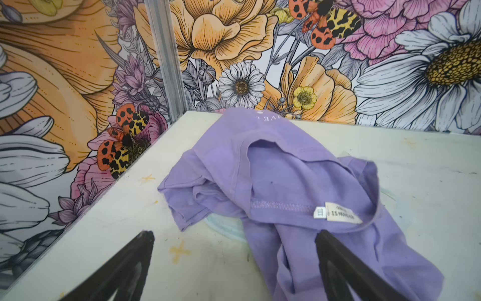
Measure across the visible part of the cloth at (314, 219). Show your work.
Real size ≈ 17.1 cm
Edges: (266, 284), (361, 159)
Size in the image = √((361 − 266)² + (284 − 159)²) = 157 px
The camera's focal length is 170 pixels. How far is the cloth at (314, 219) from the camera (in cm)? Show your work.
Distance = focal length × real size / size in the image = 170 × 17.1 / 157 = 18.5 cm
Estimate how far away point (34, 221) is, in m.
0.227
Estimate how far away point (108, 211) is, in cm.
23.8
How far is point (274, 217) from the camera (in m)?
0.184
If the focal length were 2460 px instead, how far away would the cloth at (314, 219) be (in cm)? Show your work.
Distance = focal length × real size / size in the image = 2460 × 17.1 / 157 = 267.9 cm
